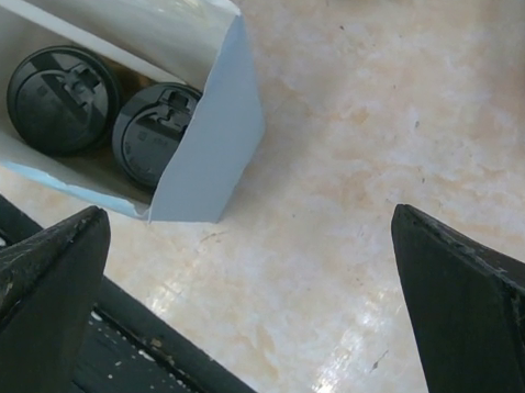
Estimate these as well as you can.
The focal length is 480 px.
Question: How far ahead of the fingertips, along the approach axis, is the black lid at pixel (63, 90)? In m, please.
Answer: 0.193 m.

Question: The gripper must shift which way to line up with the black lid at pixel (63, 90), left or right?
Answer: Left.

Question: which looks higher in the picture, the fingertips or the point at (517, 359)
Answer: The fingertips.

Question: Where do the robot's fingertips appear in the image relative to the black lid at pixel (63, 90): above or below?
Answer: Below.

